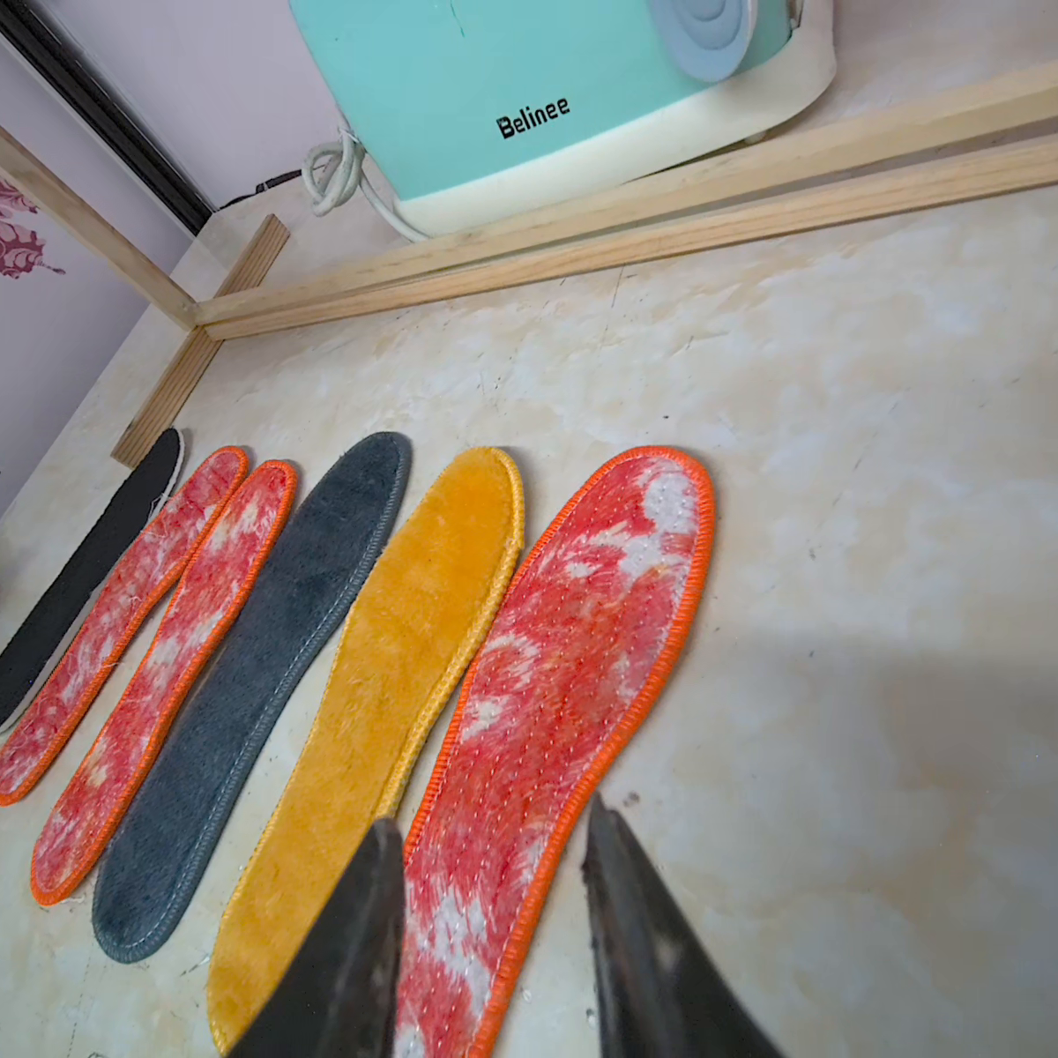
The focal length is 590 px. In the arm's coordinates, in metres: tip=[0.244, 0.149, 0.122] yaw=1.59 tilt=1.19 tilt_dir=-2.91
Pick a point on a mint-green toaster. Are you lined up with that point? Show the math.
Mint-green toaster: at (510, 104)
Where the gripper would land if lowered vertically: (676, 921)
Gap right in the image ≈ -0.004 m
Gap up in the image ≈ 0.348 m
Image right, in the arm's axes = (cos(yaw), sin(yaw)) = (cos(1.59), sin(1.59)) = (-0.019, 1.000)
Image up, in the arm's axes = (-sin(yaw), cos(yaw)) = (-1.000, -0.019)
Move = gap right · image right + gap up · image up = -0.004 · (-0.019, 1.000) + 0.348 · (-1.000, -0.019) = (-0.348, -0.011) m
Goal = tip + move = (0.244, 0.149) + (-0.348, -0.011) = (-0.104, 0.138) m
Length of the move = √((-0.348)² + (-0.011)²) = 0.348 m
Lined up (within 0.02 m)? 0.348 ≥ 0.02, so no
